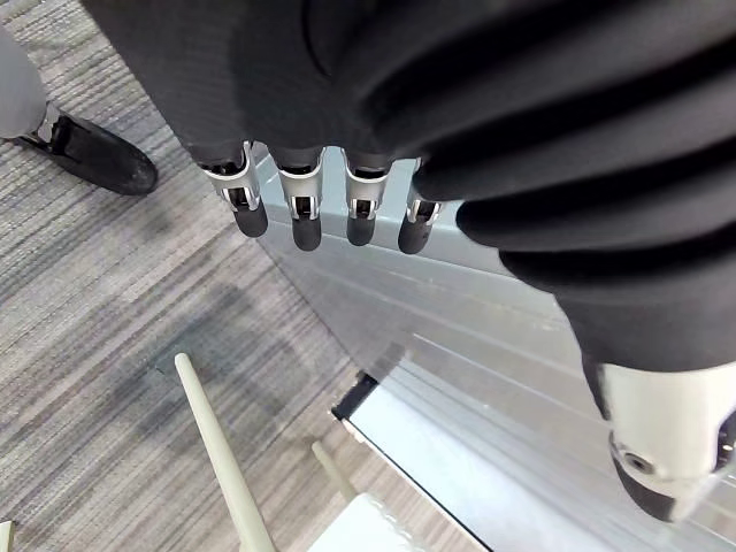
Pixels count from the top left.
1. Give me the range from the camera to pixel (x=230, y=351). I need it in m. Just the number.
0.660
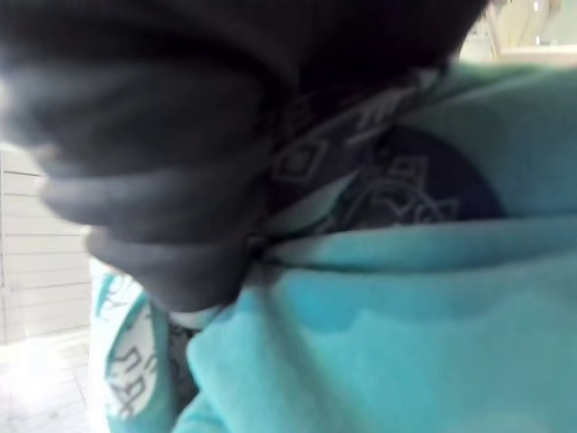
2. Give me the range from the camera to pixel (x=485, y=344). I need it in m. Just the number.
0.065
